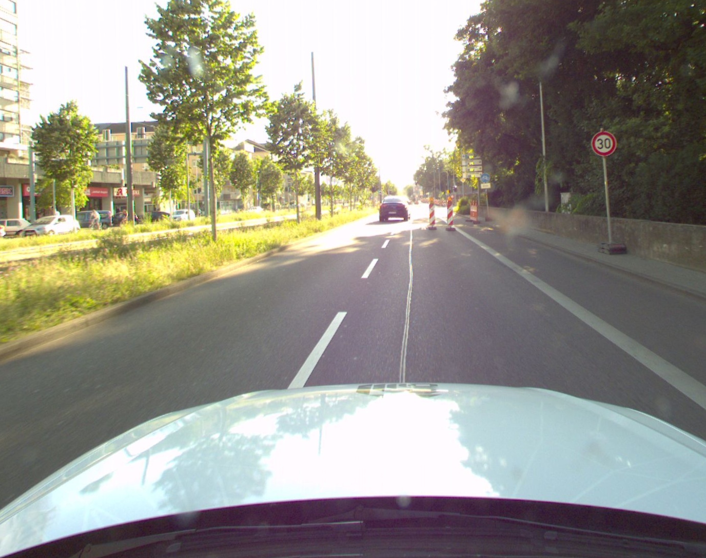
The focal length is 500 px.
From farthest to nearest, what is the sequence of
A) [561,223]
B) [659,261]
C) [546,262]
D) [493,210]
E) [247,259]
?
1. [493,210]
2. [561,223]
3. [247,259]
4. [546,262]
5. [659,261]

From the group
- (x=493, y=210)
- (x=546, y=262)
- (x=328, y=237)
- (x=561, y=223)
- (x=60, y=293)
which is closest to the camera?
(x=60, y=293)

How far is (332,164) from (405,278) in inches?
946

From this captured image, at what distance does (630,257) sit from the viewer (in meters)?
10.8

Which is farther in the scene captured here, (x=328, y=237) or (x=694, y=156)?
(x=328, y=237)

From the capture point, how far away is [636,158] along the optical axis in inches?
499

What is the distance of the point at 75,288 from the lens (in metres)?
7.40

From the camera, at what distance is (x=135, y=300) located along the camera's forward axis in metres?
7.74

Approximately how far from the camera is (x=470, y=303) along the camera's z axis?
725 centimetres

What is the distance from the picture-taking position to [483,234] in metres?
21.4

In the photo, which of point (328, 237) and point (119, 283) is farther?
point (328, 237)

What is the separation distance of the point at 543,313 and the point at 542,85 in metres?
12.8

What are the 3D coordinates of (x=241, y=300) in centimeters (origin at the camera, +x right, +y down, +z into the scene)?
(-170, 29, 804)

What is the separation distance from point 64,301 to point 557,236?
49.1ft

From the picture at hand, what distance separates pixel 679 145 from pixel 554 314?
29.0 ft

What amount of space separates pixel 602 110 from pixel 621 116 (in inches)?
23.6

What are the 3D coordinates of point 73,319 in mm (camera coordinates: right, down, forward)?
(-3402, 442, 6552)

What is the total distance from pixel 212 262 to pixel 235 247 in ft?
5.72

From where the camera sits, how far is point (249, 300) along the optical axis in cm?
803

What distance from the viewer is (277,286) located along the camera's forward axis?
30.2ft

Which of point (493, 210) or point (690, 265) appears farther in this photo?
point (493, 210)

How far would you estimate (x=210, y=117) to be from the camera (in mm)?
13294

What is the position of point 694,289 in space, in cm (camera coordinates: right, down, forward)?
(512, 15, 721)
